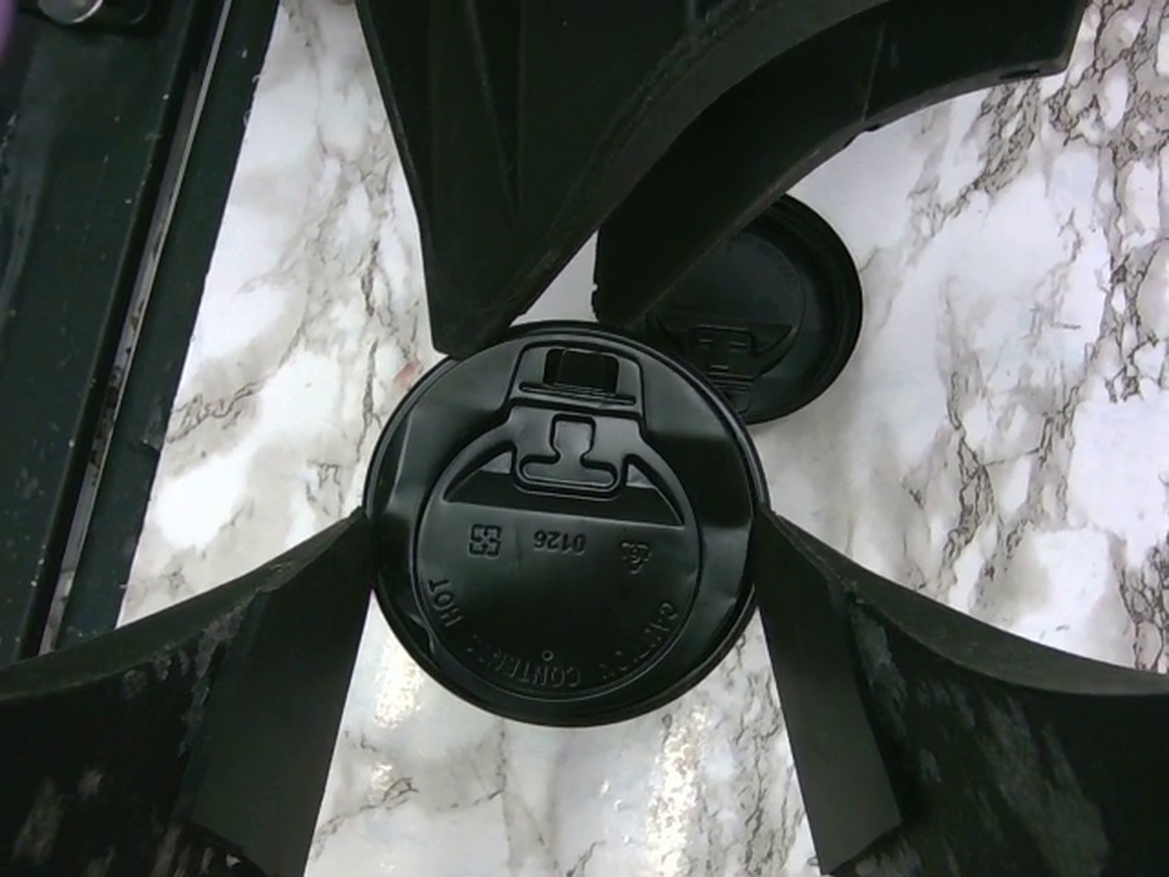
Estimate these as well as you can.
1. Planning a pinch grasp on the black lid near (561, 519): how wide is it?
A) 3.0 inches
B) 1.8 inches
A
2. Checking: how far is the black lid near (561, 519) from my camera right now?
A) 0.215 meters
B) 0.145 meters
B
